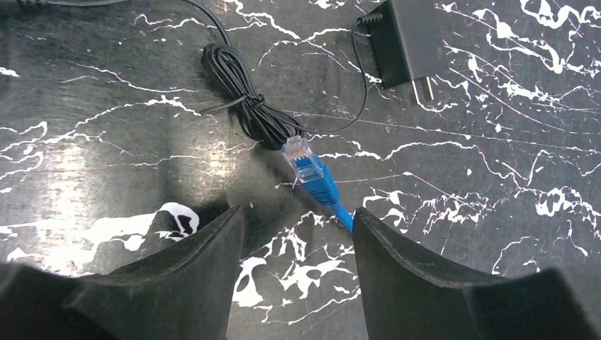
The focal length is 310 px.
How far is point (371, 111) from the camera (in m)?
0.199
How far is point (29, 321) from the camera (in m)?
0.037
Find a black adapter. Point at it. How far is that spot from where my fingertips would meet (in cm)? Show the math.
Where the fingertips would meet: pixel (284, 209), depth ≈ 14.9 cm
Black adapter: pixel (405, 32), depth ≈ 17.7 cm
Ahead = object depth − fingertip depth = 17.7 − 14.9 = 2.8 cm
Right of the fingertips ≈ 6.9 cm
Down from the fingertips ≈ -10.0 cm
Distance = √(ahead² + right² + down²) = √(2.8² + 6.9² + (-10.0)²) = 12.5 cm
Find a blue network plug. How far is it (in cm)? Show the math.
Position in the image: (312, 171)
Edge pixels: (310, 192), (331, 177)
Span in pixels = √((331 − 310)² + (192 − 177)²) = 26 px
Actual span ≈ 1.3 cm
Distance = focal length × actual span / span in pixels = 310 × 1.3 / 26 = 15.5 cm
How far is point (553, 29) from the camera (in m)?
0.275
